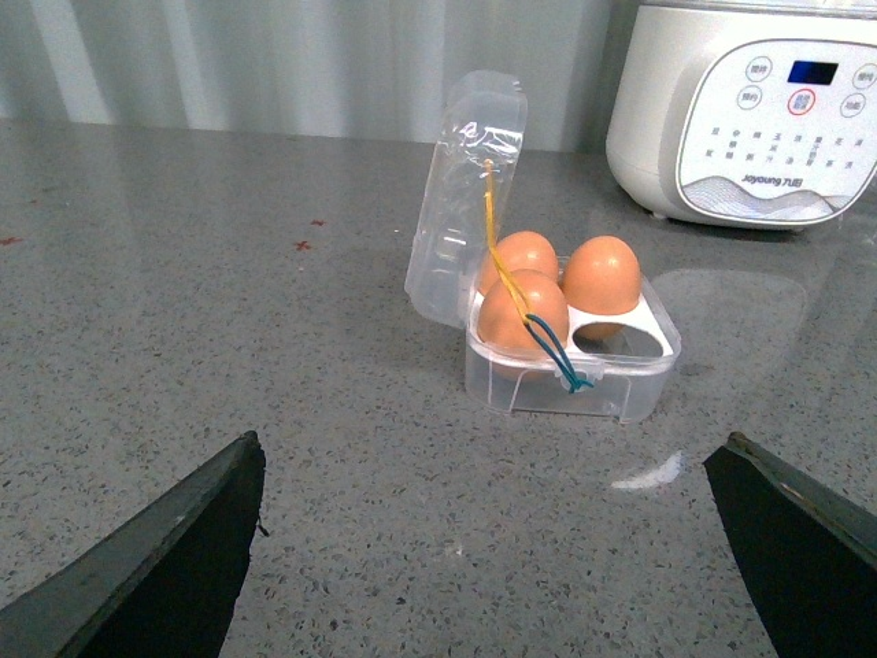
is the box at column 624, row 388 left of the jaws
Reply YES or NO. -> NO
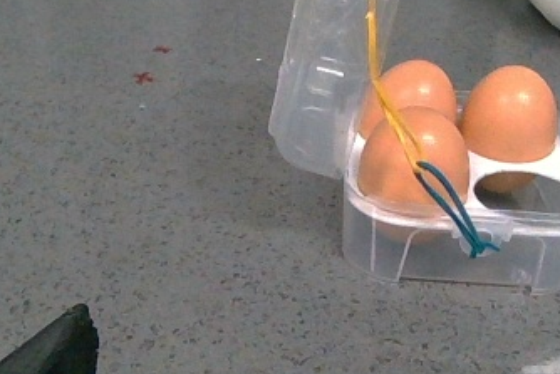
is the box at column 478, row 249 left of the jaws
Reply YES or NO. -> NO
